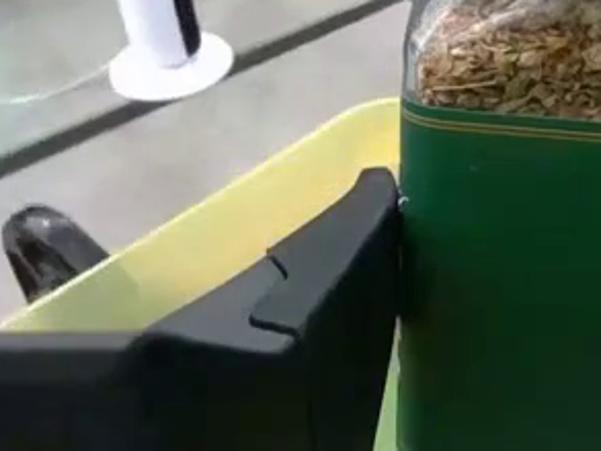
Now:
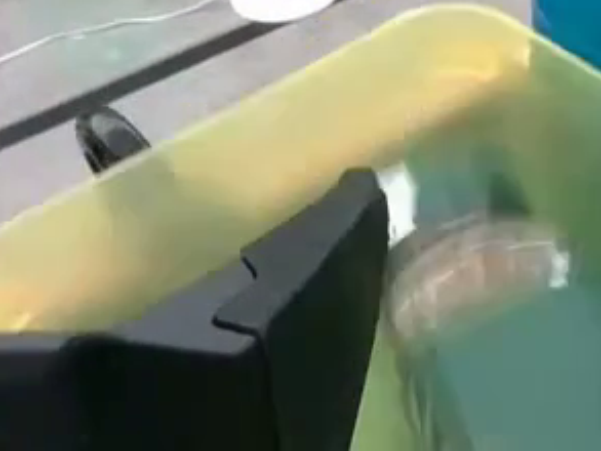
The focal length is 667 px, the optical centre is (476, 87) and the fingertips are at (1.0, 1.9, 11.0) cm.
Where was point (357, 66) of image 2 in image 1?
[300, 167]
